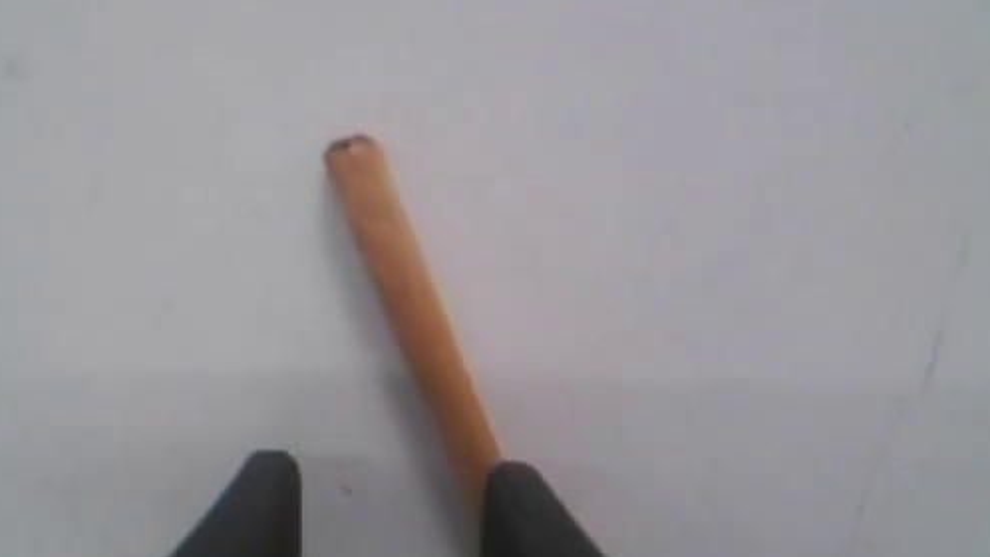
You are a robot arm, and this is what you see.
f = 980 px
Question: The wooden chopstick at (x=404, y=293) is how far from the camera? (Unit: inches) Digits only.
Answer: 5.0

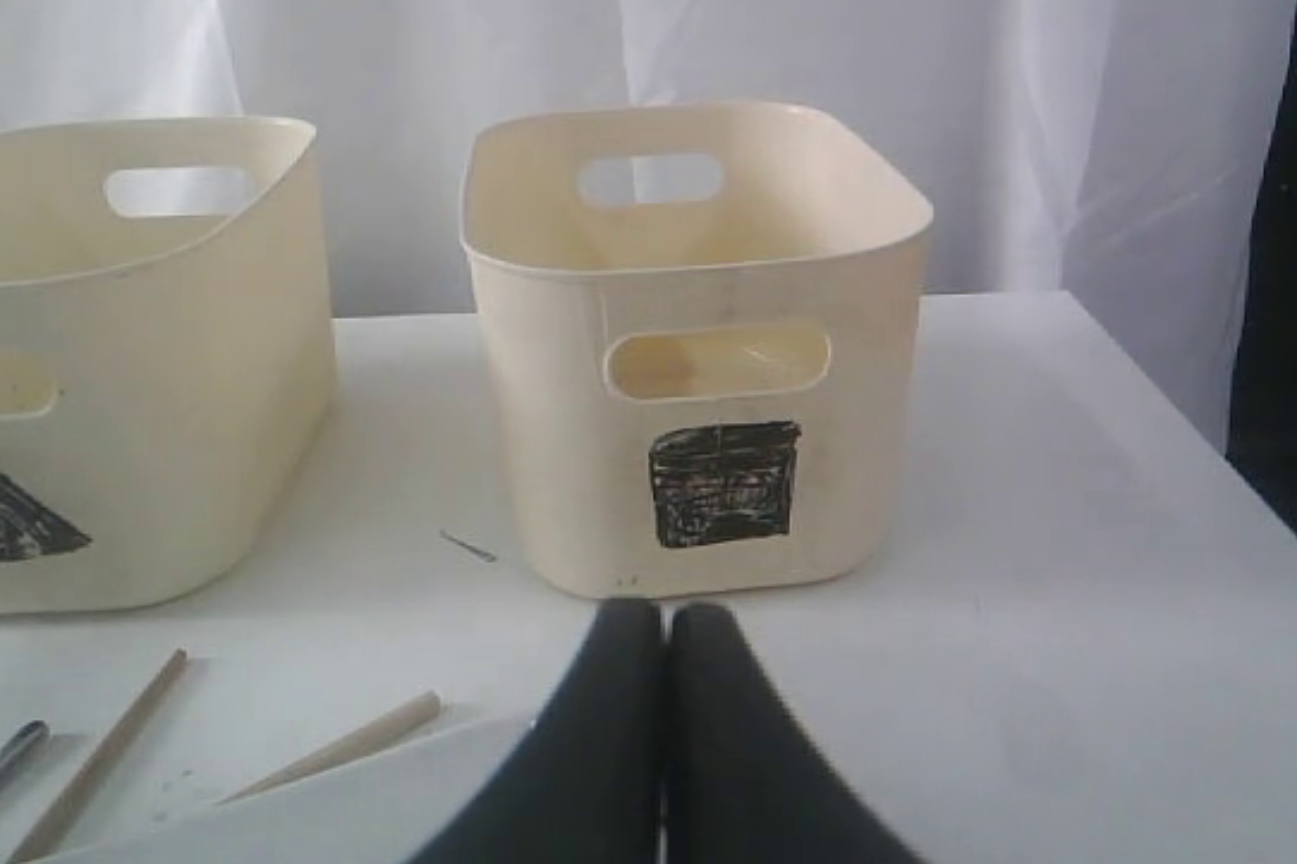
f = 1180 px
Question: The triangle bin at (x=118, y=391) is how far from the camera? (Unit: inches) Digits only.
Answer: 16.5

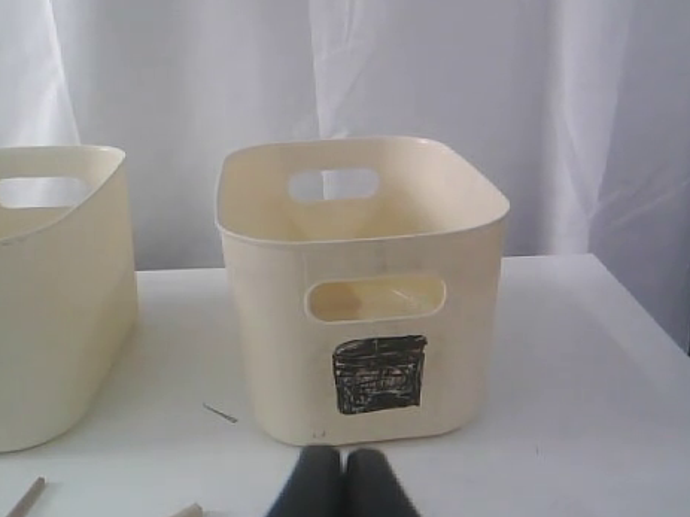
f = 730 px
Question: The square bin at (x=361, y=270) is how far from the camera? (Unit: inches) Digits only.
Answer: 15.0

